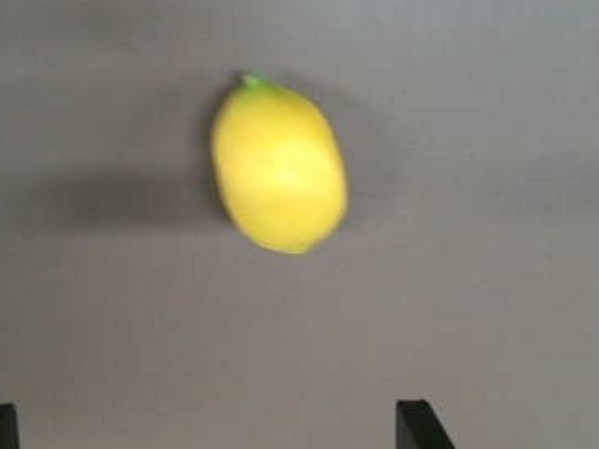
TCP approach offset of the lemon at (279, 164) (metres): 0.14
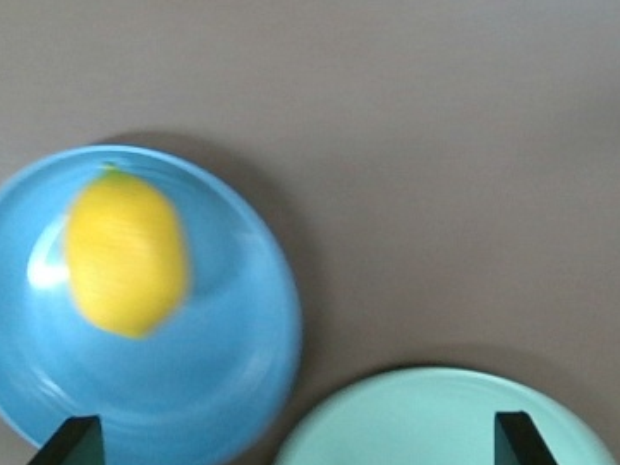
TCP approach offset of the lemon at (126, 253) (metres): 0.16
